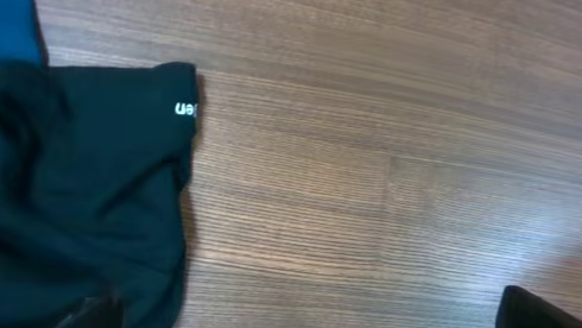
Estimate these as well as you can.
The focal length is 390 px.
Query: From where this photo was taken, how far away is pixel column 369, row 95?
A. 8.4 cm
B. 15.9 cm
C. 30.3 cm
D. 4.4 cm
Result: C
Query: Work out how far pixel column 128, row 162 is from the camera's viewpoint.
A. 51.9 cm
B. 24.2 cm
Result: B
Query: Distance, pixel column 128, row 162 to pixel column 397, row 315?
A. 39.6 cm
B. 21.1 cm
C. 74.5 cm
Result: B
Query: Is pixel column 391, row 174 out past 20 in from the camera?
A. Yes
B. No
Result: B
